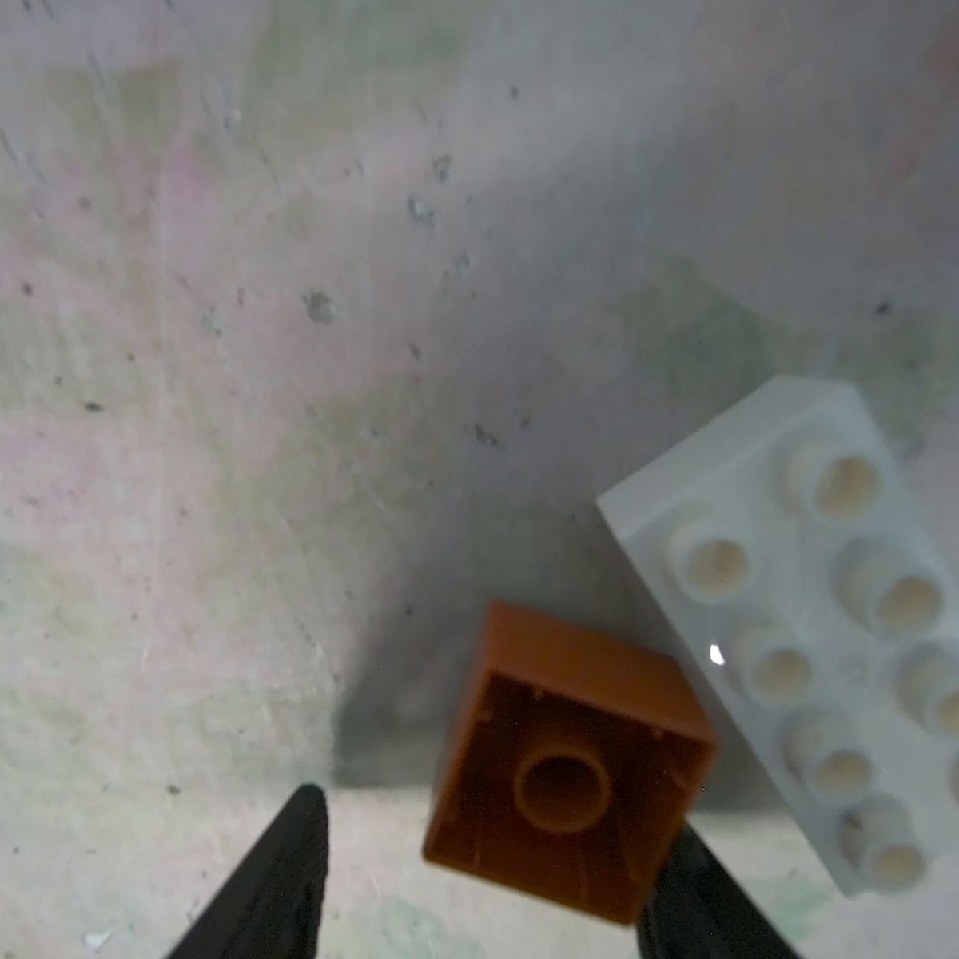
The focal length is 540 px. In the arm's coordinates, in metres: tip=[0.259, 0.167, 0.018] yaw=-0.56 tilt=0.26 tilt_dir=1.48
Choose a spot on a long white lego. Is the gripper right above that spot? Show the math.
Long white lego: at (852, 648)
Where the gripper would land: (466, 777)
Gap right in the picture ≈ 0.052 m
Gap up in the picture ≈ 0.038 m
Picture right, in the arm's axes = (cos(yaw), sin(yaw)) = (cos(-0.56), sin(-0.56)) = (0.847, -0.531)
Picture up, in the arm's axes = (-sin(yaw), cos(yaw)) = (0.531, 0.847)
Move = gap right * picture right + gap up * picture up = 0.052 * (0.847, -0.531) + 0.038 * (0.531, 0.847) = (0.064, 0.005) m
Goal = tip + move = (0.259, 0.167) + (0.064, 0.005) = (0.323, 0.172) m
Length of the move = sqrt(0.064^2 + 0.005^2) = 0.064 m
Lined up (within 0.02 m)? 0.064 >= 0.02, so no
